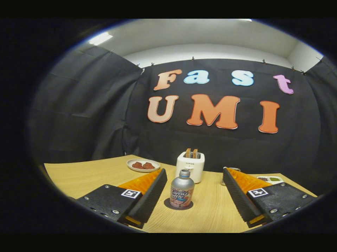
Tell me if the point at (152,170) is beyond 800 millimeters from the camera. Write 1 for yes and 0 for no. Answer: 0
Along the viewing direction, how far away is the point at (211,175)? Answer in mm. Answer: About 615 millimeters
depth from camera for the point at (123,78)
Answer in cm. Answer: About 101.7 centimeters
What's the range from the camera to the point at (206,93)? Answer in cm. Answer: About 81.0 centimeters
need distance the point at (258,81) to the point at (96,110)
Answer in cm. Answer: About 133.8 centimeters
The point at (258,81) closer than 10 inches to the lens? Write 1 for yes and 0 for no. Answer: 0
